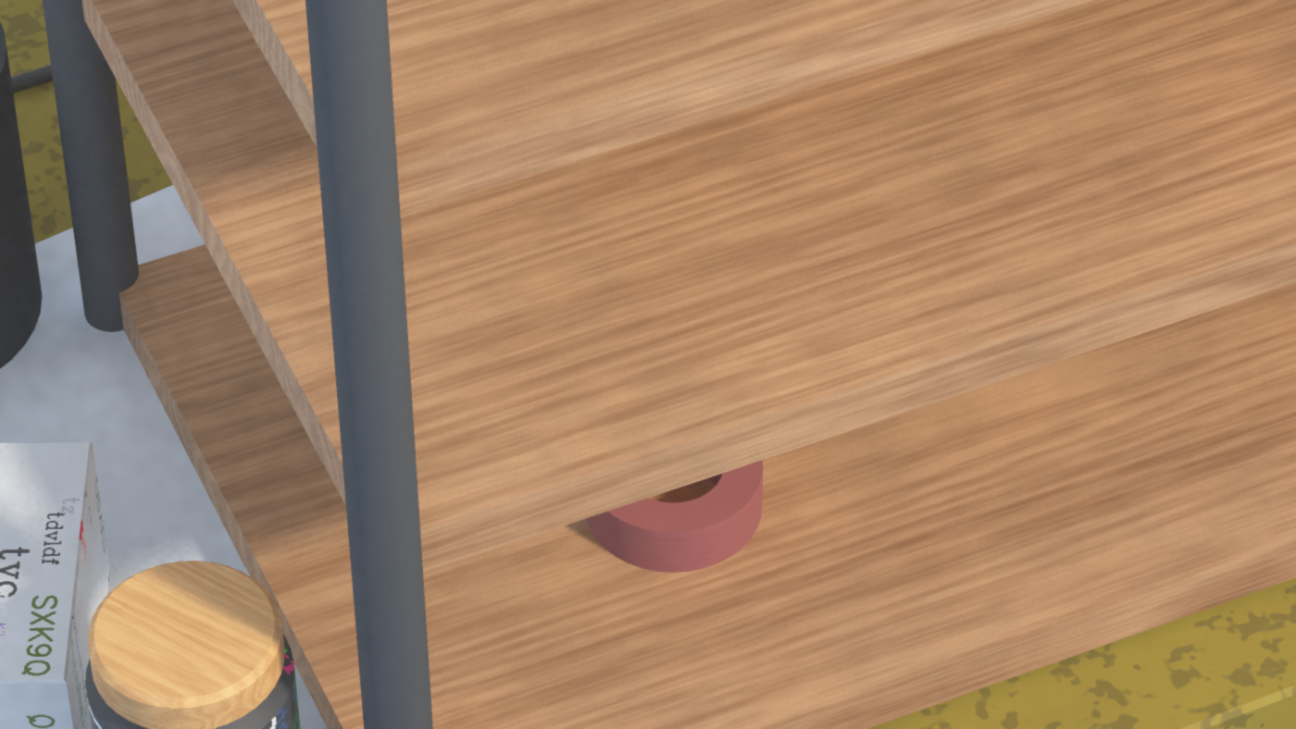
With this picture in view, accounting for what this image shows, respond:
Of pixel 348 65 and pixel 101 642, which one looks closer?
pixel 348 65

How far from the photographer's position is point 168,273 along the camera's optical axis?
5.106ft

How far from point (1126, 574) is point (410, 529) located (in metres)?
0.286

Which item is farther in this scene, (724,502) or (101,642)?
(724,502)

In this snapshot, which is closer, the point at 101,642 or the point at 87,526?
the point at 101,642

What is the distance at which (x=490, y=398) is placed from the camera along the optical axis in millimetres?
1323

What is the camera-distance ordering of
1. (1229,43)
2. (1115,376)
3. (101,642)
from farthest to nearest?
(1115,376) → (1229,43) → (101,642)

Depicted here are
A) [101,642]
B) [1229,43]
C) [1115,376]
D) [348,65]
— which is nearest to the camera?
[348,65]

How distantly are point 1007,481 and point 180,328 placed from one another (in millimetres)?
278

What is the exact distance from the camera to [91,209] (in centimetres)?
152.1

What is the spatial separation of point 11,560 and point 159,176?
0.244 meters

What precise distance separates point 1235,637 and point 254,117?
0.350 metres

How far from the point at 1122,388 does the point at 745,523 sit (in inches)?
5.56

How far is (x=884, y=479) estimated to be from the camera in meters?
1.489

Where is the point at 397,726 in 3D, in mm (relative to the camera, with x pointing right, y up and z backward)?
(-71, -103, -1328)

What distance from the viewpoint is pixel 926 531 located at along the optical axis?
1.474 metres

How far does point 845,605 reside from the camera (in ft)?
4.766

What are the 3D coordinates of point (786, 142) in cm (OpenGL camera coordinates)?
(4.1, 6.7, -139.6)

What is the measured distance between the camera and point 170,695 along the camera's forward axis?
132.1cm

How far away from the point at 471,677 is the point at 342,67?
1.101 ft

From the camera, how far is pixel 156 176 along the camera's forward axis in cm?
161.8

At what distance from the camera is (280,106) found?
1.408 m

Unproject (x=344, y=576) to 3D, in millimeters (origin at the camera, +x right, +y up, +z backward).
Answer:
(-95, -67, -1462)
